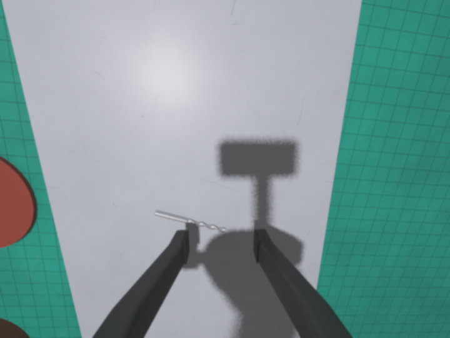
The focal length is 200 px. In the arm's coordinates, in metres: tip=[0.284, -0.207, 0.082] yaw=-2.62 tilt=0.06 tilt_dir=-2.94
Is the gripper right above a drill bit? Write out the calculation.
Drill bit: pixel (187, 221)
Going straight down, the gripper lands at: (219, 222)
Offset right in the picture ~ -0.031 m
Offset up in the picture ~ 0.005 m
Picture right, in the arm's axes = (cos(yaw), sin(yaw)) = (cos(-2.62), sin(-2.62)) = (-0.867, -0.498)
Picture up, in the arm's axes = (-sin(yaw), cos(yaw)) = (0.498, -0.867)
Move = offset right * picture right + offset up * picture up = -0.031 * (-0.867, -0.498) + 0.005 * (0.498, -0.867) = (0.029, 0.011) m
New position = tip + move = (0.284, -0.207) + (0.029, 0.011) = (0.313, -0.196) m
Distance to move = sqrt(0.029**2 + 0.011**2) = 0.031 m
Lined up (within 0.02 m)? 0.031 >= 0.02, so no
